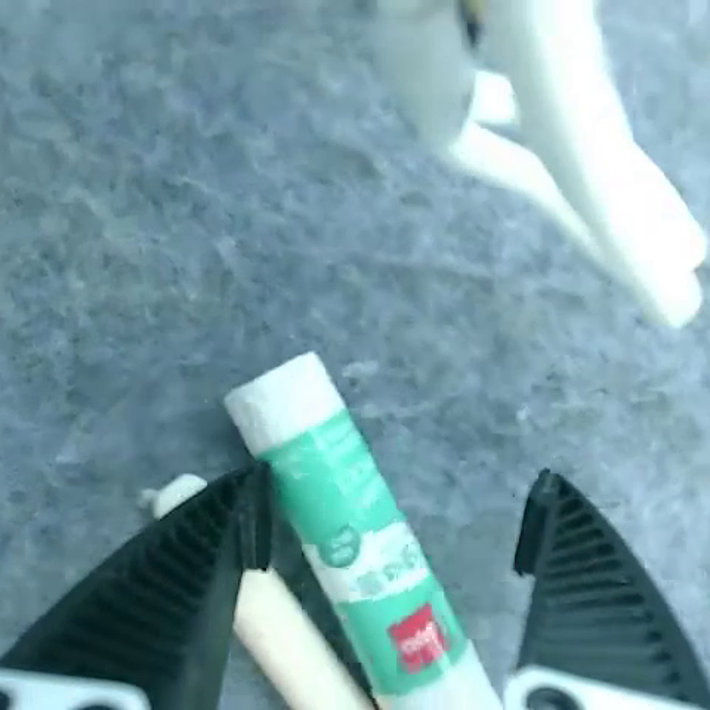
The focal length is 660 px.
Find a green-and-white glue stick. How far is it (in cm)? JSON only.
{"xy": [414, 651], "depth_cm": 11.4}
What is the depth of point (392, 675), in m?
0.12
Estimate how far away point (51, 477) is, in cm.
12.7
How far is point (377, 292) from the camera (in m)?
0.13
